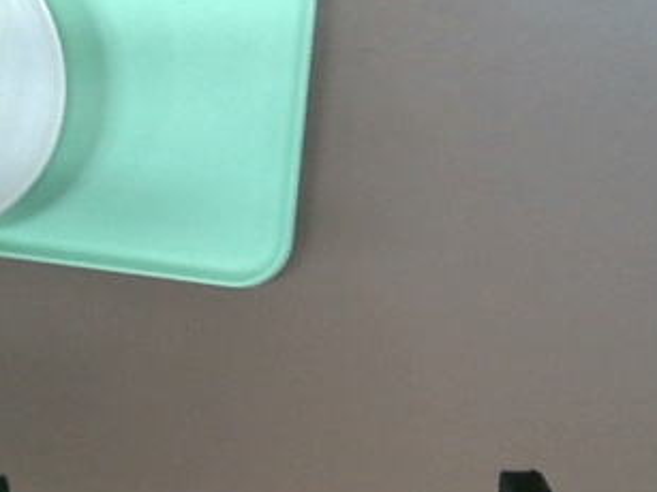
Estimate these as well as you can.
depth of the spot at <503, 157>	49 cm.
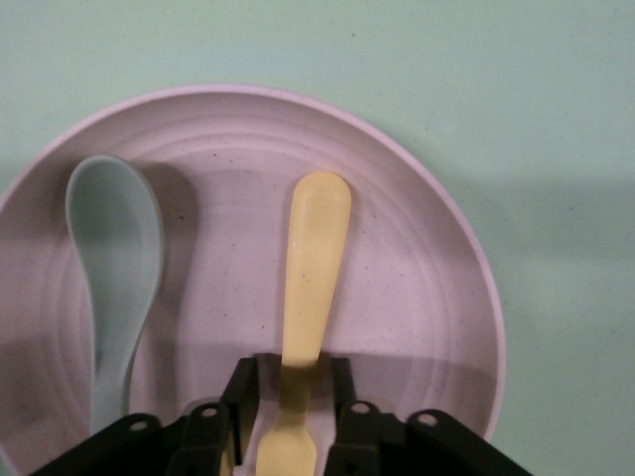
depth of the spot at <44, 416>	16 cm.
